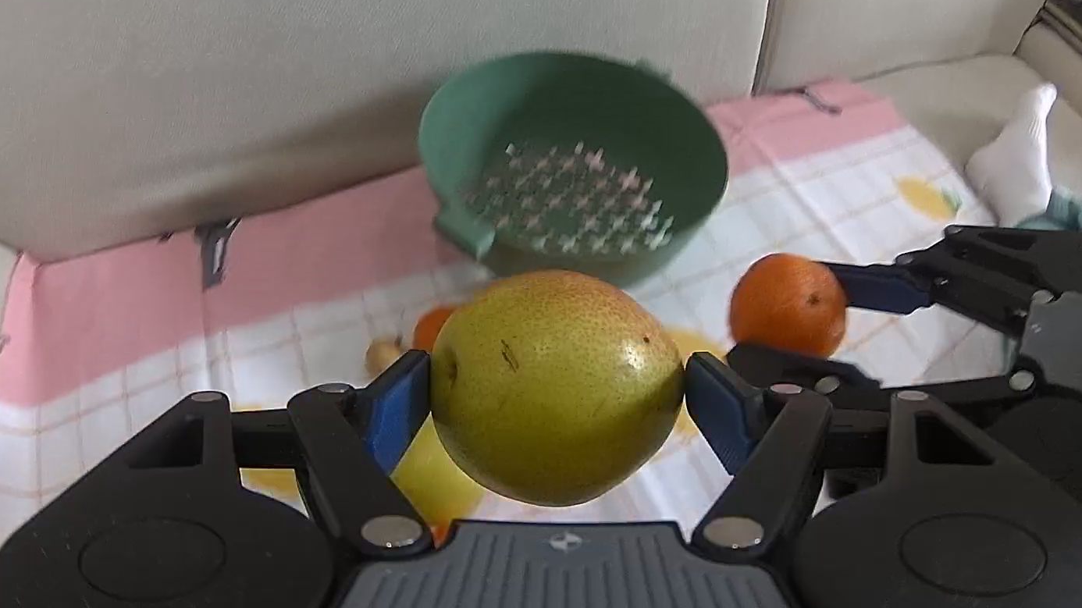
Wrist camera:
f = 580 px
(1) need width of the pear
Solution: I'd estimate 6.0 cm.
